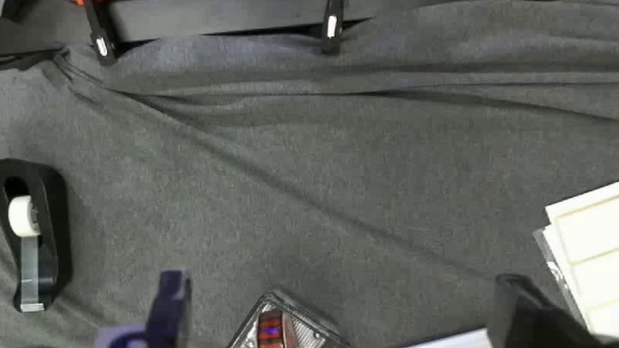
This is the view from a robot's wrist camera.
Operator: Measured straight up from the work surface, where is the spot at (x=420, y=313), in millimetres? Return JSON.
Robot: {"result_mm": 0}
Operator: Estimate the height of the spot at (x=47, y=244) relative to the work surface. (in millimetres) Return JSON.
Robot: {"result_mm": 49}
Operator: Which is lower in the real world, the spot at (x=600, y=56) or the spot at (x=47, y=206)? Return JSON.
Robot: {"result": "spot at (x=600, y=56)"}
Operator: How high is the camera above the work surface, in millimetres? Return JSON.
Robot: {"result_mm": 597}
